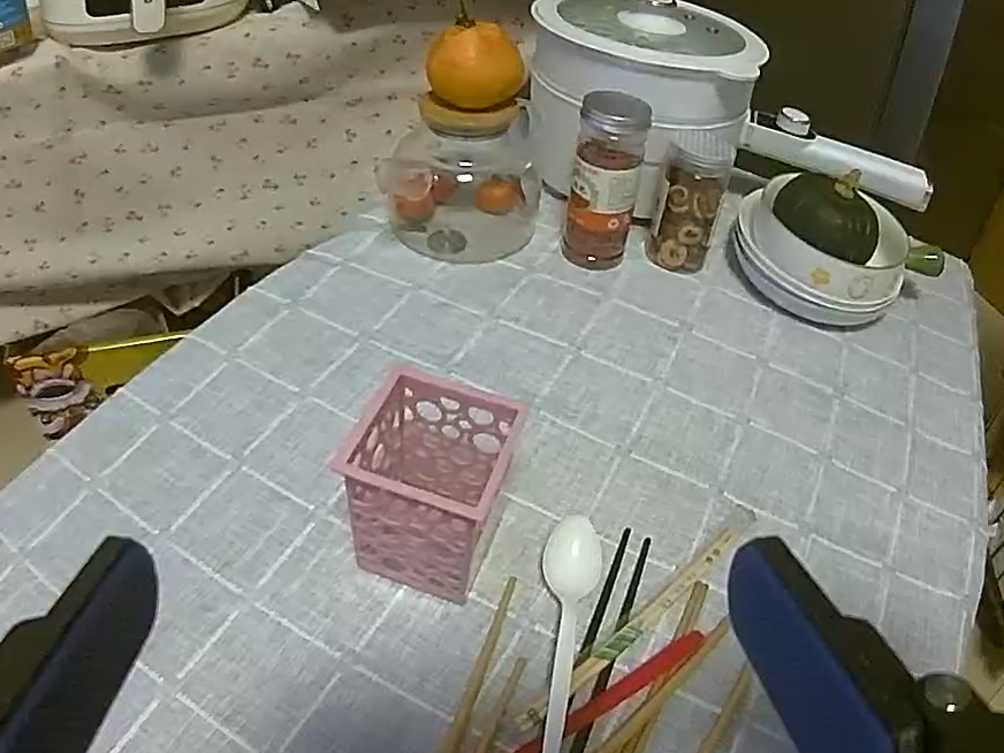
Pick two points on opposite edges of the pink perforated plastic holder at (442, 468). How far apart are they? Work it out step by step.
Physical span ~ 11.4 cm
Edge pixels: (385, 576), (450, 382)
Span in the image = sqrt((450 - 385)**2 + (576 - 382)**2) = 205 px
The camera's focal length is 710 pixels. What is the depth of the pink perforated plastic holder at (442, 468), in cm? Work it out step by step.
Depth = focal length * physical span / span in the image = 710 * 11.4 / 205 = 39.5 cm
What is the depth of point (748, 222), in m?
0.594
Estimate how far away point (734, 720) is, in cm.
32.5
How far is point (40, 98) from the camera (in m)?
0.595
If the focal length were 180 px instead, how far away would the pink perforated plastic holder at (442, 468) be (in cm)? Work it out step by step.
Depth = focal length * physical span / span in the image = 180 * 11.4 / 205 = 10.0 cm
